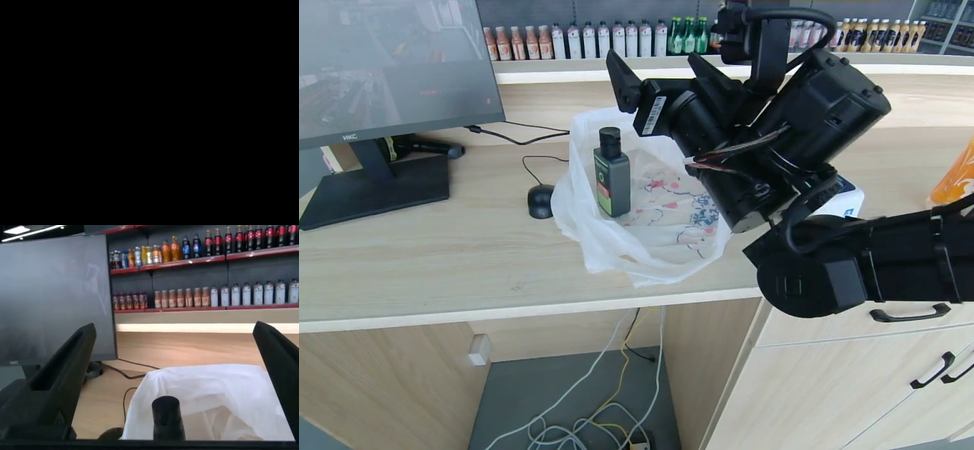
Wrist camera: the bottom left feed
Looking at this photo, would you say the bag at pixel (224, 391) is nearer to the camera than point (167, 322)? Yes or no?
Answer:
Yes.
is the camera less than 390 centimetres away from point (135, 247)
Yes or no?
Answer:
Yes.
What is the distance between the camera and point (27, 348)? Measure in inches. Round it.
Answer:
20 inches.
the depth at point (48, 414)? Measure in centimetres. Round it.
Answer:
7 centimetres.
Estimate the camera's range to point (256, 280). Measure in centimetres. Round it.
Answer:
170 centimetres.
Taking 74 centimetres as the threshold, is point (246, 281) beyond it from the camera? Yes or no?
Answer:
Yes.
